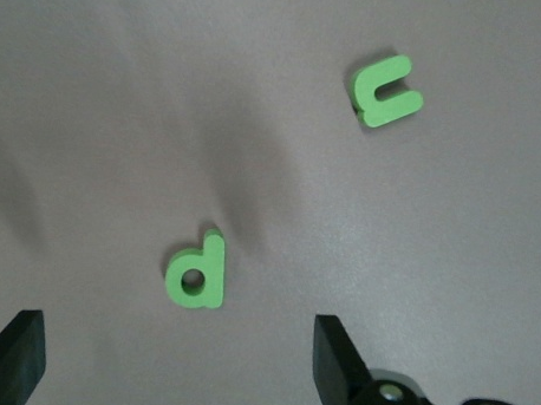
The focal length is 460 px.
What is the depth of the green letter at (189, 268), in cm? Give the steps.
Actual size ≈ 2.4 cm
Endpoints: (168, 268), (223, 268)
Size in the image = 223 - 168 = 55 px
Depth = focal length * actual size / size in the image = 460 * 2.4 / 55 = 20.1 cm
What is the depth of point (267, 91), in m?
0.188
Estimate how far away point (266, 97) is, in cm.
18.8
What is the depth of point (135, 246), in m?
0.199
